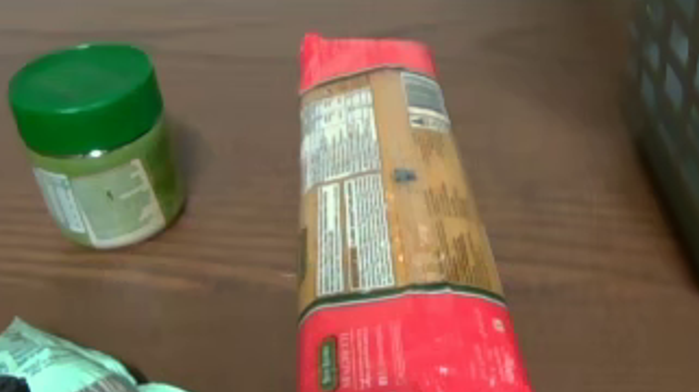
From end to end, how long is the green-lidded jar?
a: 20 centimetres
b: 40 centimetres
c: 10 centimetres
c: 10 centimetres
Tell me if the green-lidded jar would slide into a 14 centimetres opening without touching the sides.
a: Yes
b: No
a: Yes
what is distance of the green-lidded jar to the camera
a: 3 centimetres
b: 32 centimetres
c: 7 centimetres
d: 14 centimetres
b: 32 centimetres
